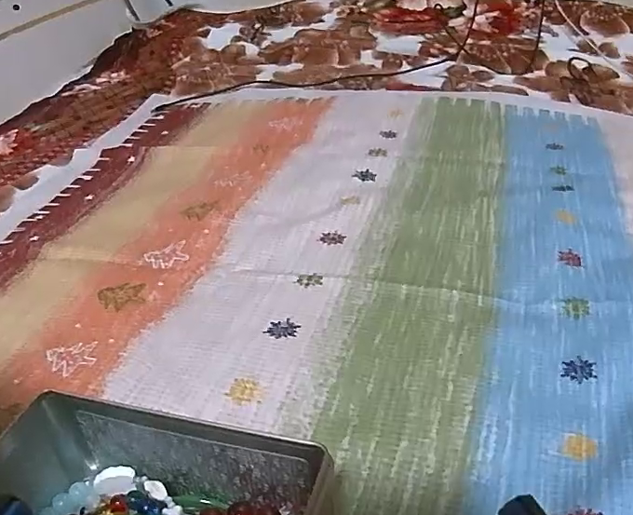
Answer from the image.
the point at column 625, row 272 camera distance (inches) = 15
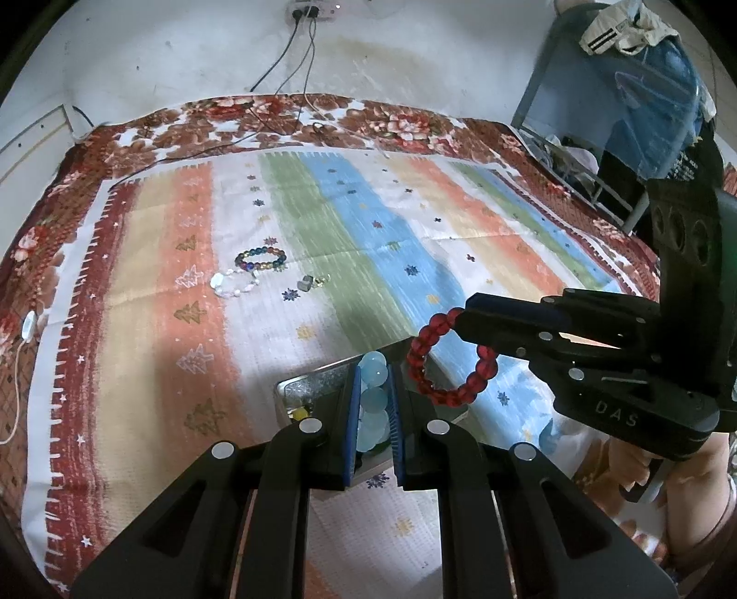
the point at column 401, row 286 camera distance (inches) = 16
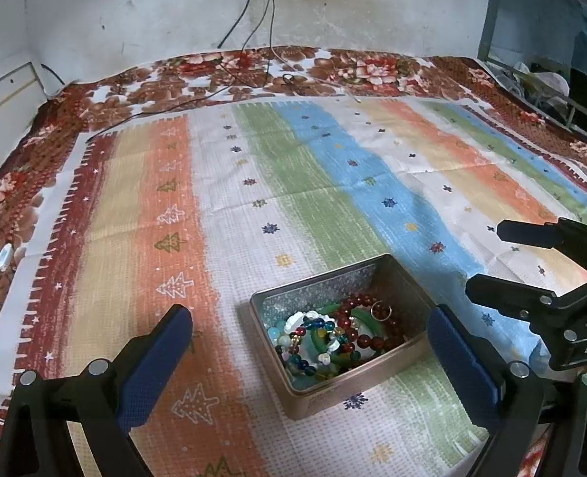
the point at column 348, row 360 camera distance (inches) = 10
